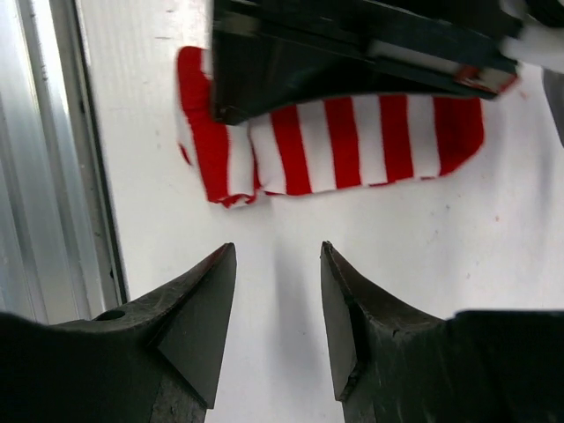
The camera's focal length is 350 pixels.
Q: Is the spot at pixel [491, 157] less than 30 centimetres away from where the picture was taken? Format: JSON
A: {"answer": true}
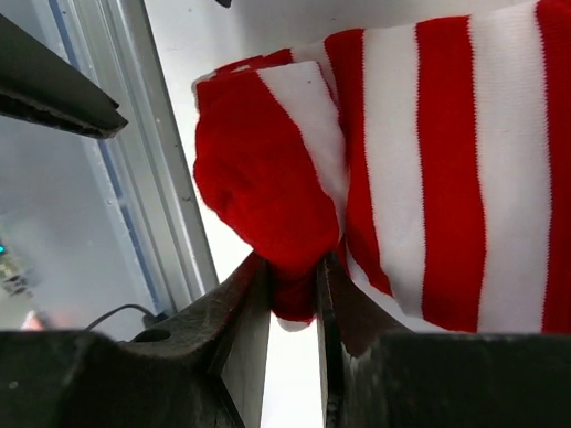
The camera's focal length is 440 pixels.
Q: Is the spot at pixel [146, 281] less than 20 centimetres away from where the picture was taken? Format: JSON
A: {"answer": false}
